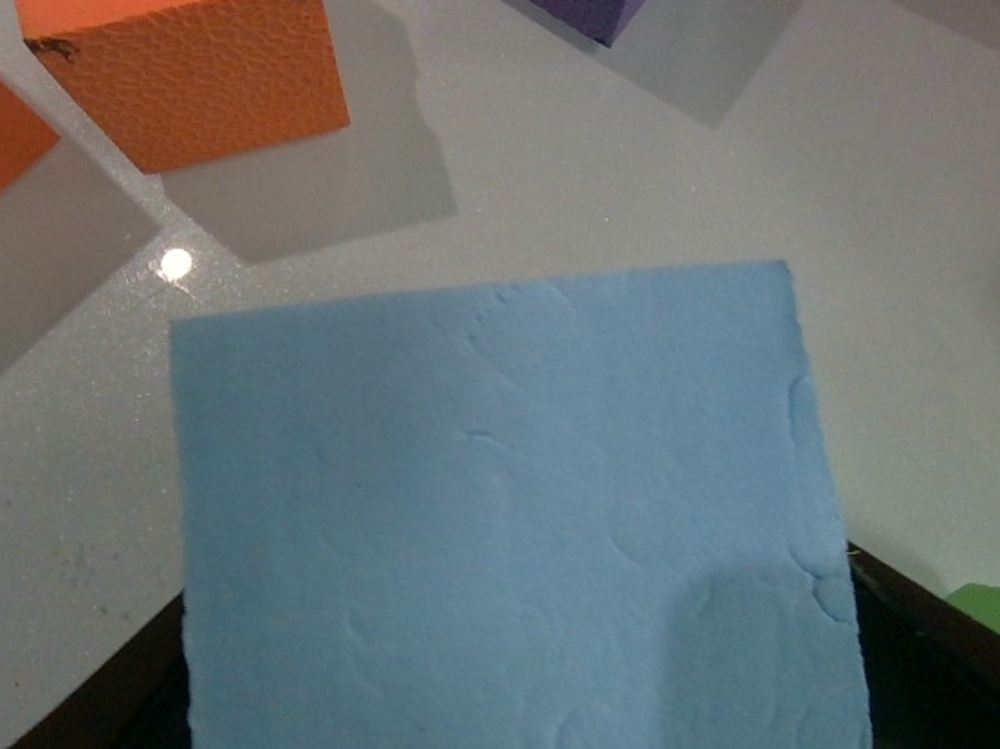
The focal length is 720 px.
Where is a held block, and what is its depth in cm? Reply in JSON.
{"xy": [517, 549], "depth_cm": 6.5}
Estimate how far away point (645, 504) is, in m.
0.07
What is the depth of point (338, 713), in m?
0.06
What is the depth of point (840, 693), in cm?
6.4
